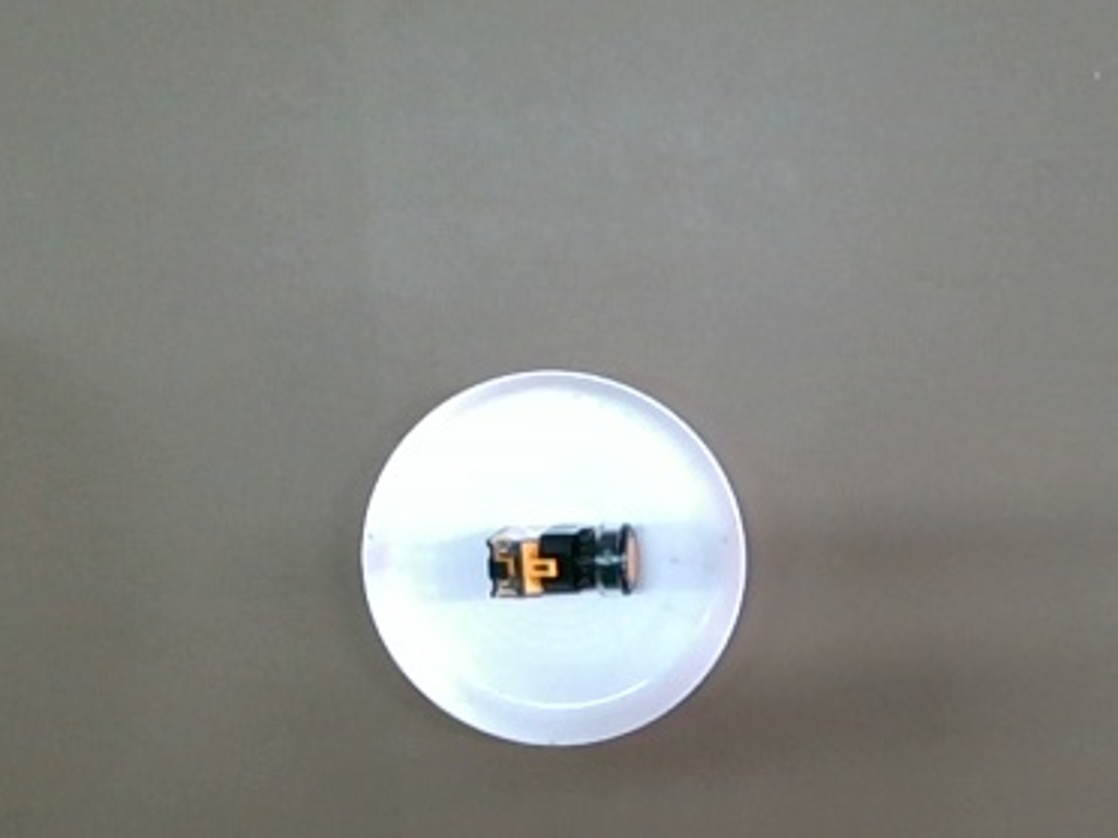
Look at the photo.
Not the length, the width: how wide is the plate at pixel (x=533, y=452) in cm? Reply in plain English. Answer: It measures about 18.6 centimeters.
